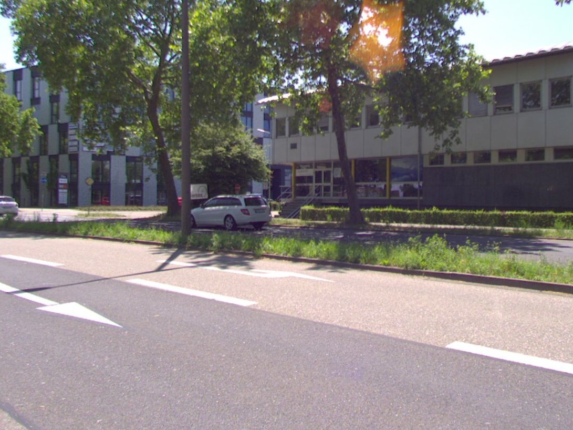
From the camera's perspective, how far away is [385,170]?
37697 millimetres

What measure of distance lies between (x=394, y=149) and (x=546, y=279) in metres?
25.4

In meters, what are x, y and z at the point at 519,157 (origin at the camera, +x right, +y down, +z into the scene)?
(12.61, -2.99, 27.36)

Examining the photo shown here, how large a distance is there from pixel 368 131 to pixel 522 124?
10359 mm

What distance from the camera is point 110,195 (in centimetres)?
6710

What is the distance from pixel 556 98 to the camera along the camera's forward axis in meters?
28.5

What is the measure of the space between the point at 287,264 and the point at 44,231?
1395cm

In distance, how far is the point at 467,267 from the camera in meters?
9.14

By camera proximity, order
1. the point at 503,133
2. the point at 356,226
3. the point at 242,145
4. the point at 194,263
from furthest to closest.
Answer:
the point at 242,145, the point at 503,133, the point at 356,226, the point at 194,263

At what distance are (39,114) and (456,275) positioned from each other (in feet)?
232

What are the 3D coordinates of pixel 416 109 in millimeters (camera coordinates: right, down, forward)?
(5003, -3942, 19668)

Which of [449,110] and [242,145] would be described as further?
[242,145]

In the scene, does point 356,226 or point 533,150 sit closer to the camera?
point 356,226

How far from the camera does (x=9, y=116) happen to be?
176 feet

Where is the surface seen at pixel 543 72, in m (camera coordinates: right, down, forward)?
(13.29, -7.14, 25.74)

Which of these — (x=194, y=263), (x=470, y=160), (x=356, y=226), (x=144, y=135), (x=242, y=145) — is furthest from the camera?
(x=242, y=145)

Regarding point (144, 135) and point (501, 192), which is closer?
point (501, 192)

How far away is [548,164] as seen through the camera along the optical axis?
26.2 m

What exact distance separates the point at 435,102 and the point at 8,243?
610 inches

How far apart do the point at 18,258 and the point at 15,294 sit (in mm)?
5357

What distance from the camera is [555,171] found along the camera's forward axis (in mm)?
25946

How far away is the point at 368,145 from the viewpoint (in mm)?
34120

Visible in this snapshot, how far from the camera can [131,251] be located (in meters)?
14.8
